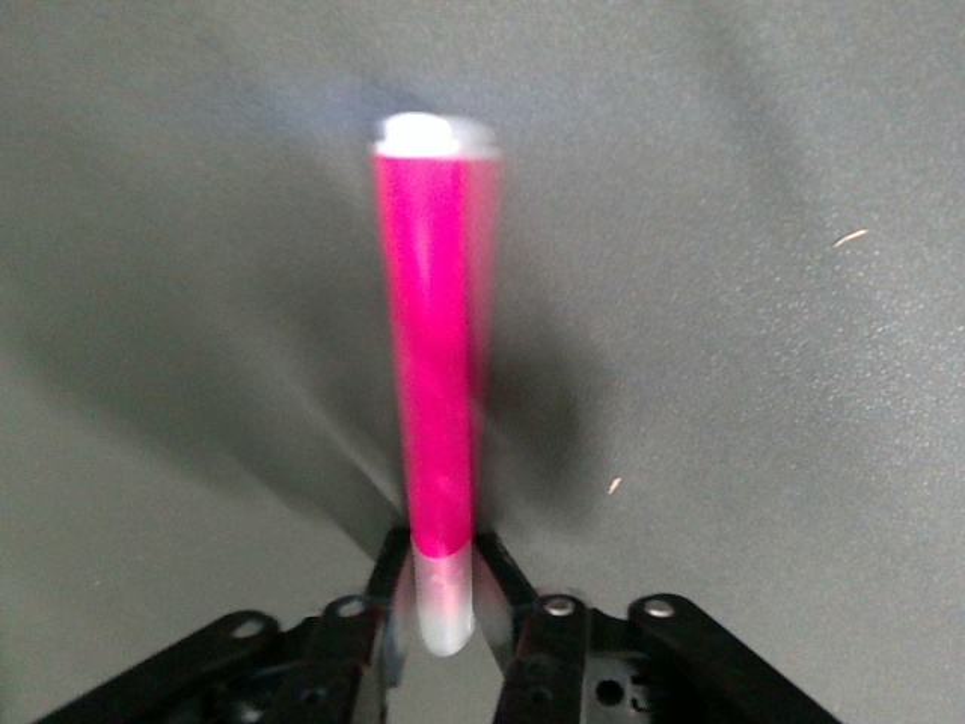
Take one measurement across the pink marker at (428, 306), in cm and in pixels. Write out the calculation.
Physical span ≈ 10.0 cm
Edge pixels: (414, 549), (439, 117)
Span in pixels = √((439 - 414)² + (549 - 117)²) = 433 px
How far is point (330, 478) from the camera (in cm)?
15.2
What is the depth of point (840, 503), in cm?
13.5
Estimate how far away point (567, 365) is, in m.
0.129
